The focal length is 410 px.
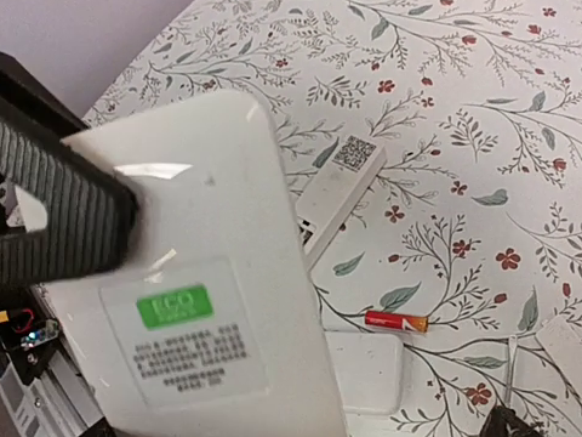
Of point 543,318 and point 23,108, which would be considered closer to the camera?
point 23,108

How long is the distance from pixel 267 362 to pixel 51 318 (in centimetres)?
40.0

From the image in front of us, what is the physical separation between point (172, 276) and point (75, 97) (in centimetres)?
60.2

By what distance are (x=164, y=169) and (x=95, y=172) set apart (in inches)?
0.50

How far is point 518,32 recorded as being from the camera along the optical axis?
0.349 m

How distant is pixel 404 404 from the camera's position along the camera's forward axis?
24.5 cm

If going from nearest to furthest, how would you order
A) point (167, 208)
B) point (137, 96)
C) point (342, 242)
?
point (167, 208)
point (342, 242)
point (137, 96)

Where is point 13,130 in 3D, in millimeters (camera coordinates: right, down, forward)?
(-50, -16, 63)

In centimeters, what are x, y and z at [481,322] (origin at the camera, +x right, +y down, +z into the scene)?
(12.8, 6.9, 25.1)

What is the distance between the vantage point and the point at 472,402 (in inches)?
9.06

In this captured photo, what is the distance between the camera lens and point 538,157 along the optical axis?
28.7 cm

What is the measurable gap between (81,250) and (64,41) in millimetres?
591

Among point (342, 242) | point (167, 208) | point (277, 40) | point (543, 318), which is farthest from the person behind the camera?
point (277, 40)

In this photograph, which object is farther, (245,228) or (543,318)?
(543,318)

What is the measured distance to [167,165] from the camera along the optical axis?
0.071 metres

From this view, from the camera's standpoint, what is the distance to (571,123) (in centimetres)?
28.8

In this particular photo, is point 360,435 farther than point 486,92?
No

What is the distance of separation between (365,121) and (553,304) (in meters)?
0.219

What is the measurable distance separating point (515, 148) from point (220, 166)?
300 mm

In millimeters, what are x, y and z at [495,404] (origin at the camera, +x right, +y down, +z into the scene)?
(130, 119, 224)

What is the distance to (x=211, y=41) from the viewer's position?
509 mm

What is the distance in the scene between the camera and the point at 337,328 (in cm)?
28.5

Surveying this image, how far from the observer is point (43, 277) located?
0.070 metres
